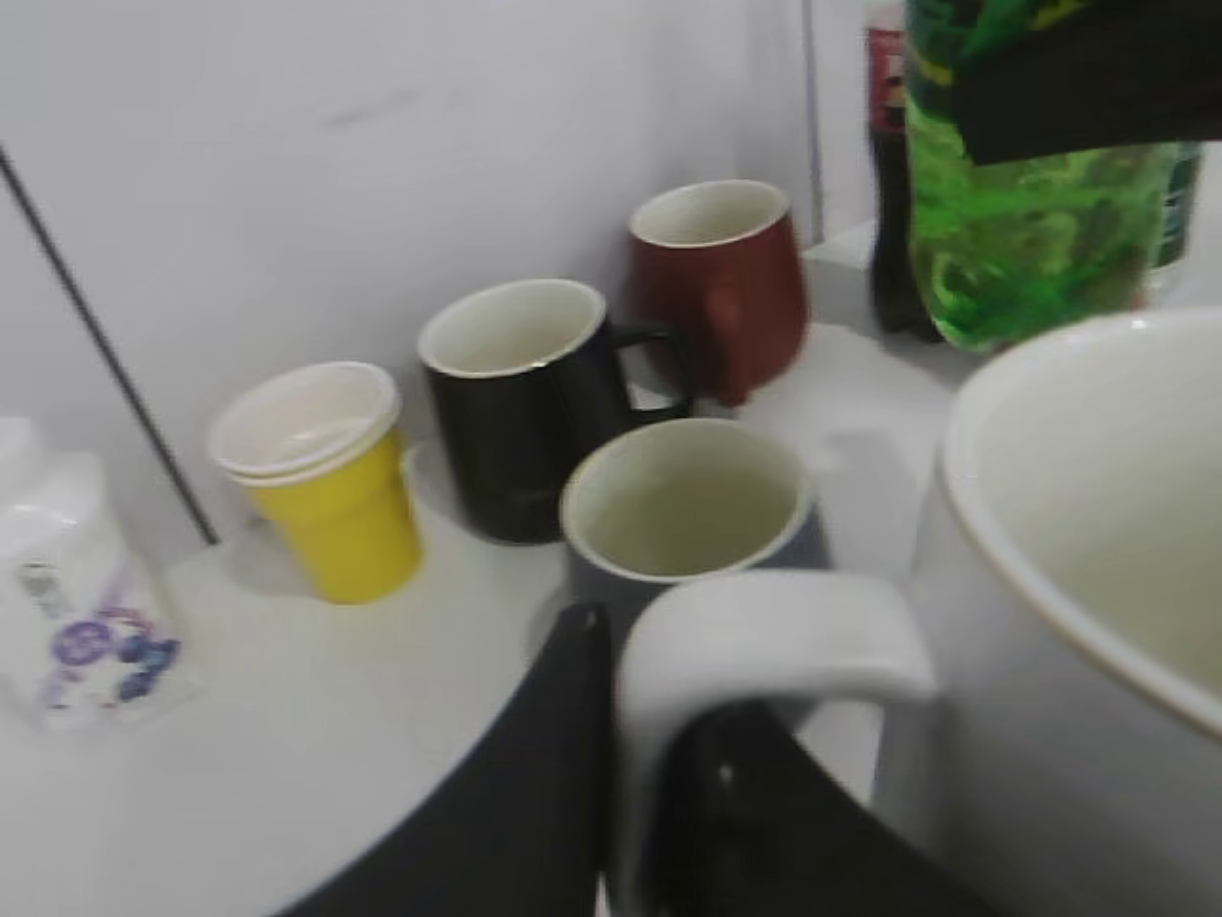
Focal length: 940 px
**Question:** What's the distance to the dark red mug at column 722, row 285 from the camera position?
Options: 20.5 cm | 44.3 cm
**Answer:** 44.3 cm

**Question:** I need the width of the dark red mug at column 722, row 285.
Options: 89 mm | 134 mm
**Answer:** 89 mm

